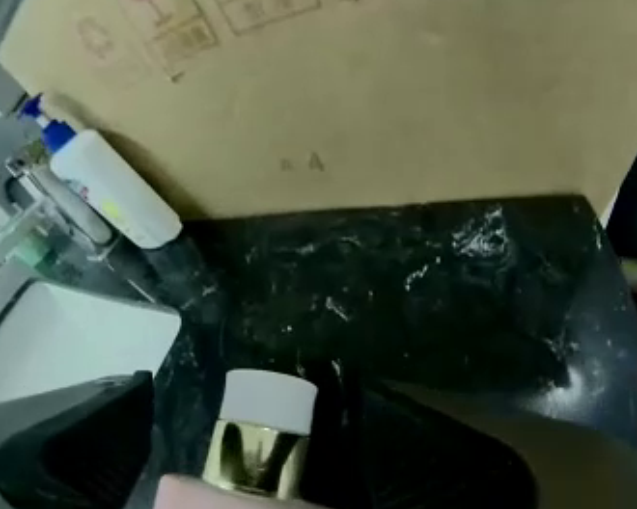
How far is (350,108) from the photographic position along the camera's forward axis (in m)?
0.162

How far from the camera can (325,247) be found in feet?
0.728

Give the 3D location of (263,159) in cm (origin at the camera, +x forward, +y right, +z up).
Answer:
(21.0, -4.0, 7.2)

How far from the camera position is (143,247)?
290 mm

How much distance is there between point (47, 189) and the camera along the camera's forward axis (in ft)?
0.773

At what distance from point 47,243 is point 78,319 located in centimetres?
22.3

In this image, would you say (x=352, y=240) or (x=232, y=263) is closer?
(x=352, y=240)

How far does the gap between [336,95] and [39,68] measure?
0.839ft

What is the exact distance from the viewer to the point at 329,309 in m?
0.186

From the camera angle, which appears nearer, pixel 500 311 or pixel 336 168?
pixel 500 311

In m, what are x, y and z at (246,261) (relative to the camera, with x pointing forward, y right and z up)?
(0.236, -0.059, -0.006)

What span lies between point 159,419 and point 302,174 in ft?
0.659

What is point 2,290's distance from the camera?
368 mm

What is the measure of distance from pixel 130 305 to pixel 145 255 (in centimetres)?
6.3

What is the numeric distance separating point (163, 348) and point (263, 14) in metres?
0.252

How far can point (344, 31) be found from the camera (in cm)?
12.3

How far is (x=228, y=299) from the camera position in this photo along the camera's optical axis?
21.3 cm

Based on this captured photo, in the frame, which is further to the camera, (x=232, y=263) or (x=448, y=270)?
(x=232, y=263)

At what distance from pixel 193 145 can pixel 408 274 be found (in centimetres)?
18.5

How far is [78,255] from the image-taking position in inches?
13.54

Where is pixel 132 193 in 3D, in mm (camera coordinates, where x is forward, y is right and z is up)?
(237, -177, 58)
